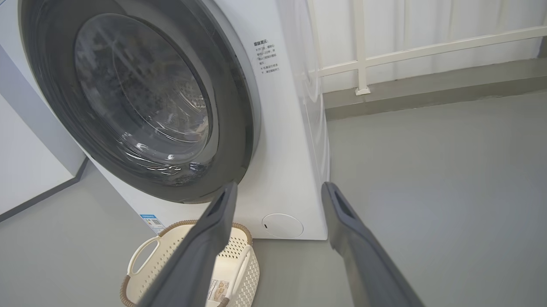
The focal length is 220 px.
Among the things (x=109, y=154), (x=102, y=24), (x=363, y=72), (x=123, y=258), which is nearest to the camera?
(x=102, y=24)

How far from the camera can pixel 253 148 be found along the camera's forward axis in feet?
1.168

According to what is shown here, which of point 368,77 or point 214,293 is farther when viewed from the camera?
point 368,77

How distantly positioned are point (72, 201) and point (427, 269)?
160.8cm

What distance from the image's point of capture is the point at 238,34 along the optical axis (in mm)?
296

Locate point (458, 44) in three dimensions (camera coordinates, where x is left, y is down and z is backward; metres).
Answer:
(-0.792, -0.467, -0.893)

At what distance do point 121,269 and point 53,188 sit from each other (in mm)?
1180

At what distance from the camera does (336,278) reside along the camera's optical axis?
1.518ft

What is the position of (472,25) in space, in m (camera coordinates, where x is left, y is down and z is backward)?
(-0.826, -0.535, -0.855)

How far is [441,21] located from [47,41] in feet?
4.147

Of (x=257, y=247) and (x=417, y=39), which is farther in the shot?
(x=417, y=39)

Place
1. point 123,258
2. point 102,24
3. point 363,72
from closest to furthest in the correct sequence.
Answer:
point 102,24
point 123,258
point 363,72

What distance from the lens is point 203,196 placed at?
461mm

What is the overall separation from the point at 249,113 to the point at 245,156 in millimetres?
81

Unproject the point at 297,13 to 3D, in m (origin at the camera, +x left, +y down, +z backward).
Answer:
(-0.040, -0.238, -0.361)

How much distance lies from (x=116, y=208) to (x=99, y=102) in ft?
2.354

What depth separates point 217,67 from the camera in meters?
0.283

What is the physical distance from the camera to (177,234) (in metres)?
0.564

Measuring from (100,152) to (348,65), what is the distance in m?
0.999

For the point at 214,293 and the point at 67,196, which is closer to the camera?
the point at 214,293

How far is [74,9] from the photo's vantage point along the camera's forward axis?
0.315m

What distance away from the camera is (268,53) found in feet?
0.989

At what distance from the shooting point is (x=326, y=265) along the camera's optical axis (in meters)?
0.493
